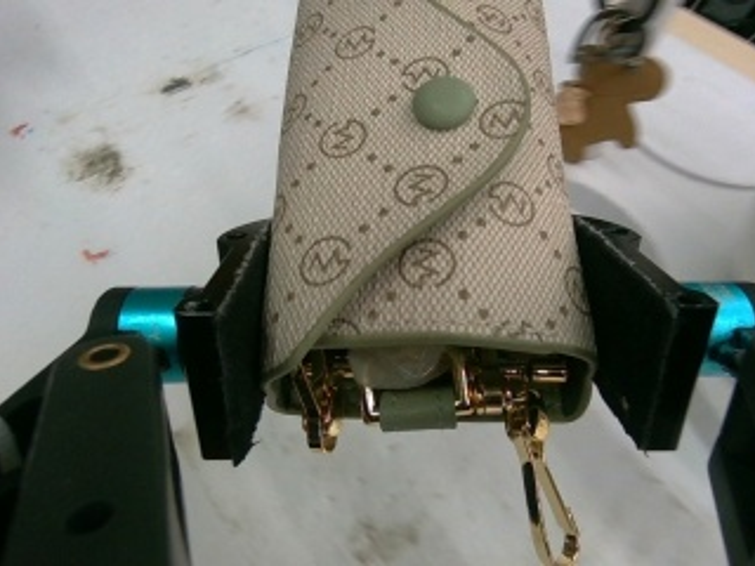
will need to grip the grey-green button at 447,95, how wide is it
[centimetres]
1.1 cm
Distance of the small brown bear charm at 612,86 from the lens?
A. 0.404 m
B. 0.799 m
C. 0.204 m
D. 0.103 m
C
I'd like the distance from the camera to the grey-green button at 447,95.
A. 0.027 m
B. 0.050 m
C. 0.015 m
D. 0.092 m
D
